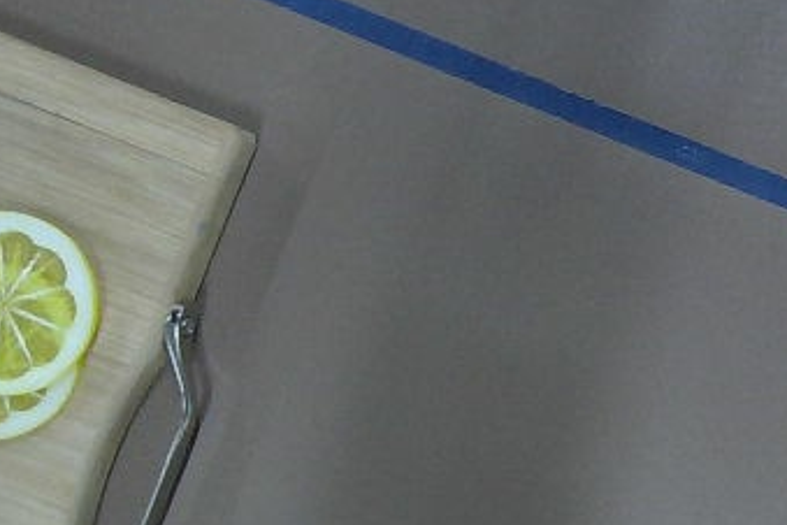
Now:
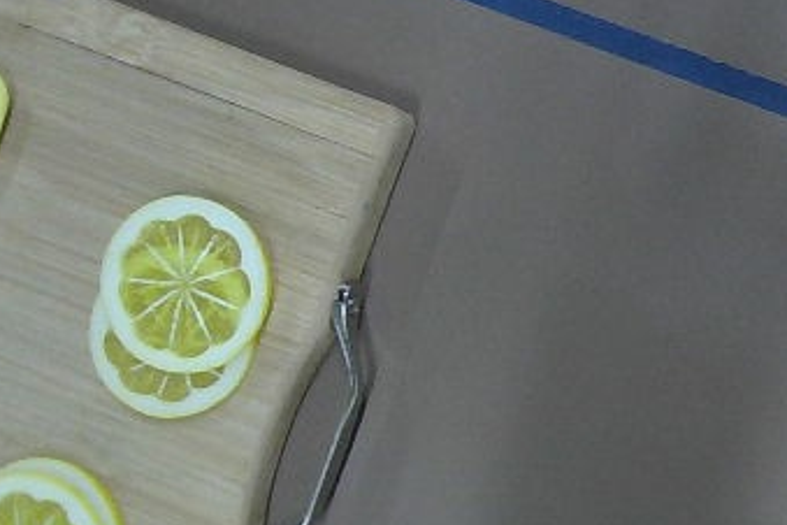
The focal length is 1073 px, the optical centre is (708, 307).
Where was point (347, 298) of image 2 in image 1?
[180, 319]
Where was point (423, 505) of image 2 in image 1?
out of view
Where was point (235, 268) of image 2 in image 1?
[60, 287]
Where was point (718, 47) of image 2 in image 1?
[567, 76]
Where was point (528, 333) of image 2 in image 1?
[370, 355]
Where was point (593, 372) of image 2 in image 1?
[436, 395]
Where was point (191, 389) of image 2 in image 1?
[10, 411]
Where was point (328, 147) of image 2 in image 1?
[162, 164]
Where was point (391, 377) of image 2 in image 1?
[226, 399]
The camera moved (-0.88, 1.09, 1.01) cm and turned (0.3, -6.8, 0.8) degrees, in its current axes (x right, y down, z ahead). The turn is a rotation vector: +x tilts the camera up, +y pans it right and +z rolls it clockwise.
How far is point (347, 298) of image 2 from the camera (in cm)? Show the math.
Same point in image 1: (180, 319)
Lens distortion: small
With the camera's turn undone = (180, 319) rotated by (-0.3, 6.8, -0.8) degrees = (330, 330)
Shift in y = 330 - 298 = 32 px
Pixels from centre = 330 - 307 = 23 px
Depth = (focal length * move down - pixels from centre * move ahead) / shift = (1073 * 1.09 - 23 * 1.01) / 32 = (1169.57 - 23.23) / 32 = 1146.34 / 32 = 35.8 cm
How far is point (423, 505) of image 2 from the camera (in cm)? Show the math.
Same point in image 1: out of view, so can't triangulate
Estimated depth: about 37.1 cm
